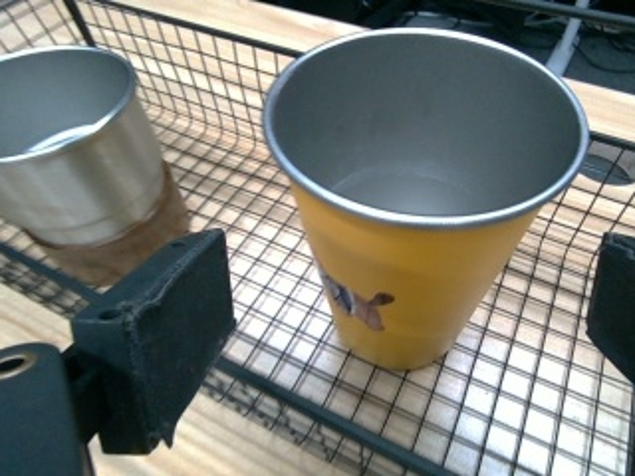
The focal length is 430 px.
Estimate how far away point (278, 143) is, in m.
0.11
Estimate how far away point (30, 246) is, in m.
0.23
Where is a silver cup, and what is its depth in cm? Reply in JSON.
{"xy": [52, 165], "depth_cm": 15.3}
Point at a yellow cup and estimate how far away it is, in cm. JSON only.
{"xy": [419, 258], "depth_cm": 10.5}
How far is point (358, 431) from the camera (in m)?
0.10
